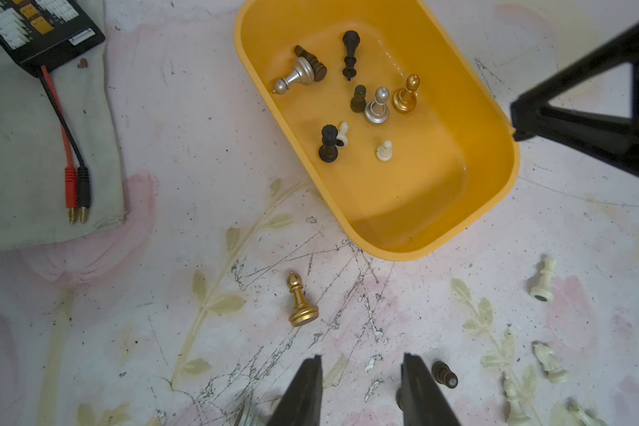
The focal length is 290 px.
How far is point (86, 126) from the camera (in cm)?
25.6
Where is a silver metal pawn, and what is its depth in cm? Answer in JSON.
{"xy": [377, 111], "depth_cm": 28.3}
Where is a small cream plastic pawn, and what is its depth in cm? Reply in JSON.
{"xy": [557, 375], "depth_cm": 26.1}
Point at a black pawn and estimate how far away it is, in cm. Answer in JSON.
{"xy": [329, 131], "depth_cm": 24.2}
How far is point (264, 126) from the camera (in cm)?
28.4
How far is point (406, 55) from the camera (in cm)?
30.1
